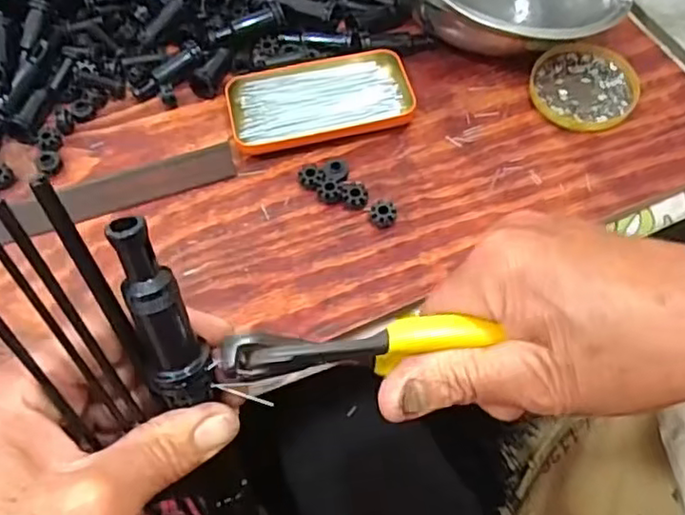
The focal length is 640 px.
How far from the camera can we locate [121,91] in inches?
21.16

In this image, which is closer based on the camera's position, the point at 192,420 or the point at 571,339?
the point at 571,339

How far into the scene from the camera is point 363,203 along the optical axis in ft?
1.559

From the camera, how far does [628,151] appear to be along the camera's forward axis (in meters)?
0.509

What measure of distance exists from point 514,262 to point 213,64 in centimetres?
39.7

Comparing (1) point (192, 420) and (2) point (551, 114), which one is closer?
(1) point (192, 420)

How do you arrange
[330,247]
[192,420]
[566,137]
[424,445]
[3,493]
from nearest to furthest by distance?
[3,493] → [192,420] → [330,247] → [566,137] → [424,445]

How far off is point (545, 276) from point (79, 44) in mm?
469

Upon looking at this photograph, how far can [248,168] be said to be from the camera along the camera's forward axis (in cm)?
50.2

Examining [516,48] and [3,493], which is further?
[516,48]

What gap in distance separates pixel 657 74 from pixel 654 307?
420mm

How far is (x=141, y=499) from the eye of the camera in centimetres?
21.5

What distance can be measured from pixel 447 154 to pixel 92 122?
290 millimetres

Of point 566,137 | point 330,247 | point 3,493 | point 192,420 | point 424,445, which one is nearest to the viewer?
point 3,493

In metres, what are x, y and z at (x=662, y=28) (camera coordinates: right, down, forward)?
(0.286, -0.205, 0.578)

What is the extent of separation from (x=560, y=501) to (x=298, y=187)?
0.700 m

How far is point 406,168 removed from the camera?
1.630ft

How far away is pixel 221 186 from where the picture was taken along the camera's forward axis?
493 millimetres

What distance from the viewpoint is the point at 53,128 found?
51.1 centimetres

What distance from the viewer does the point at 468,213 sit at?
1.572 feet

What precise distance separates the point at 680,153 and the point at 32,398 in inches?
19.19

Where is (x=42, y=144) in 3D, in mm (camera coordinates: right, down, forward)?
(-236, -89, 504)

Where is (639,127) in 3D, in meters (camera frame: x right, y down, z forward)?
(0.235, -0.103, 0.511)
